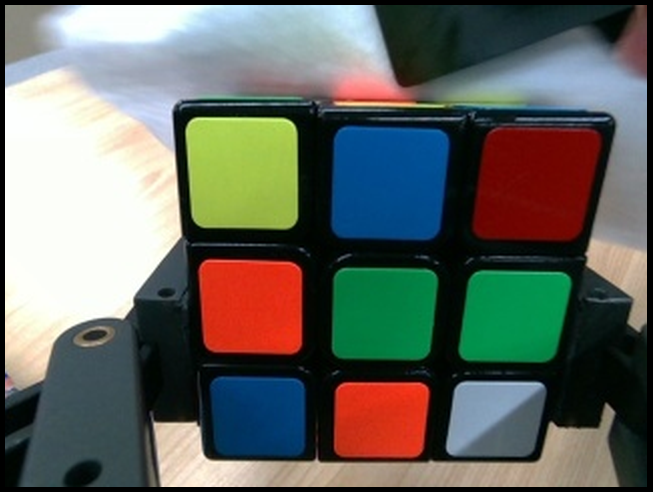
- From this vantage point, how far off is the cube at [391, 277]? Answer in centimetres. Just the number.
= 6.9
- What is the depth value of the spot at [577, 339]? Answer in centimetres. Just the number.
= 7.3
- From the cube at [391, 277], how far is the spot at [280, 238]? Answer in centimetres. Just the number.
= 1.8
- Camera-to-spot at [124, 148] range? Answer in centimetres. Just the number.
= 32.3
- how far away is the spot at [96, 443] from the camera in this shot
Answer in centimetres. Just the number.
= 4.8
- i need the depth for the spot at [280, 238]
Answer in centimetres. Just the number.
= 6.8
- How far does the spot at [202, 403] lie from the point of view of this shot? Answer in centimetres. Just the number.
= 7.6
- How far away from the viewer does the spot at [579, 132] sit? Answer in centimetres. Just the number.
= 6.3
